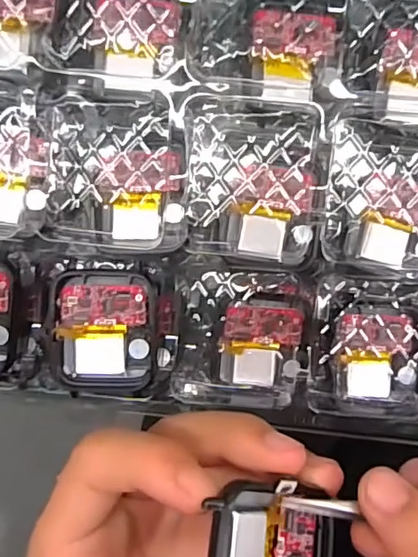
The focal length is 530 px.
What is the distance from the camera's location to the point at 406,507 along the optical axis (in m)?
0.14

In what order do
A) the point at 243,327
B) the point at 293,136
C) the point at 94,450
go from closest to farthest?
the point at 94,450, the point at 293,136, the point at 243,327

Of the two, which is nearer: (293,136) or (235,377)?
(293,136)

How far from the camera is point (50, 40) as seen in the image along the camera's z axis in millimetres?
188

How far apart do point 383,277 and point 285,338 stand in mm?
44

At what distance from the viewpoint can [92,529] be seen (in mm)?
169

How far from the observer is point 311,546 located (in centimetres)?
15.5

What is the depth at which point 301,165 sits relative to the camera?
0.602 feet

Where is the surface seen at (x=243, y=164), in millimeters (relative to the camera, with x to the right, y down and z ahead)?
(12, -40, 184)

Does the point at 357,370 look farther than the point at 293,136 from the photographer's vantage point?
Yes

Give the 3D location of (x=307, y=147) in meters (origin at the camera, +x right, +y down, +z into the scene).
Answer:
(0.034, -0.046, 0.182)

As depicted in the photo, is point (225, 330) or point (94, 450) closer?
point (94, 450)

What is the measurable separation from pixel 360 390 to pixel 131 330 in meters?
0.09

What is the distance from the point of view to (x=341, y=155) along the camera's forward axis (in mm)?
182

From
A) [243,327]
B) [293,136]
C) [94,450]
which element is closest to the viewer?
[94,450]

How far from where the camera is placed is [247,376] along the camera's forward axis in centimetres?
20.9

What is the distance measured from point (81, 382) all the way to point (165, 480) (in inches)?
2.49

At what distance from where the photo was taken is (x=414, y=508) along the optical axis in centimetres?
14.1

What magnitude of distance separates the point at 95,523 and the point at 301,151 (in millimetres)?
138

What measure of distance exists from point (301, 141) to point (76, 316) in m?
0.10

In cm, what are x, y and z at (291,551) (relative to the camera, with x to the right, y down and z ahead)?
(2.4, 7.9, 15.1)

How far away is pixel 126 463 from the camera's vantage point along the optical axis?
0.15 meters
